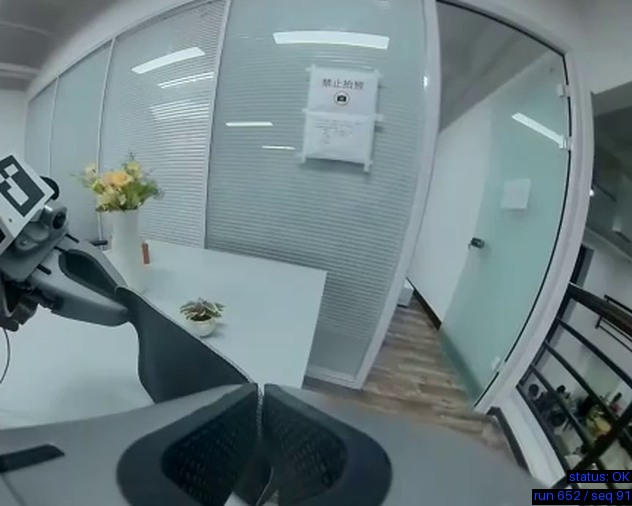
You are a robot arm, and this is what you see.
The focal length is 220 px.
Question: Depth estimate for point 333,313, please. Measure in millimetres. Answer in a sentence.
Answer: The distance between the camera and point 333,313 comes out to 1214 millimetres.

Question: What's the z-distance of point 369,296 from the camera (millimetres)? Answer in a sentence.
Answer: In this image, the depth of point 369,296 is roughly 1171 millimetres.

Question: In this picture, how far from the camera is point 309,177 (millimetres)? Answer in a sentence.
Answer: The z-distance from the camera to point 309,177 is 1079 millimetres.

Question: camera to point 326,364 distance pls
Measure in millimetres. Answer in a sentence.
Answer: The z-distance from the camera to point 326,364 is 1289 millimetres.

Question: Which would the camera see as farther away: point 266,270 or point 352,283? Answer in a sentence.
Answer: When point 266,270 and point 352,283 are compared by camera distance, the farther is point 352,283.

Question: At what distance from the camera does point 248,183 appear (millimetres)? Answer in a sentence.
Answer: The distance between the lens and point 248,183 is 1109 millimetres.

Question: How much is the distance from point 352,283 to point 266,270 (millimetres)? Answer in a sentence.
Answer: The actual distance between point 352,283 and point 266,270 is close to 509 millimetres.

